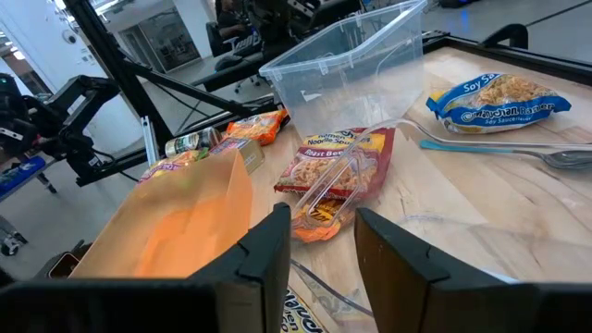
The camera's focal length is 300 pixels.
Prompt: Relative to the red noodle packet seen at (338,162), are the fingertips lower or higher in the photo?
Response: lower

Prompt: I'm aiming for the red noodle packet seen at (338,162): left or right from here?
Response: right

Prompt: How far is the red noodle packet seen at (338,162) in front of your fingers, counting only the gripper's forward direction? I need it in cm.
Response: 25.2 cm

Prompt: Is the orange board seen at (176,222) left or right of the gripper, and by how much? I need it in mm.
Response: 199 mm to the left

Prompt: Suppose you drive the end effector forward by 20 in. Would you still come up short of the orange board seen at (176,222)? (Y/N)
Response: N

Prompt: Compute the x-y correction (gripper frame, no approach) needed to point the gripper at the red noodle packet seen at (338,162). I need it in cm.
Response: 4.0 cm to the right, 6.8 cm down

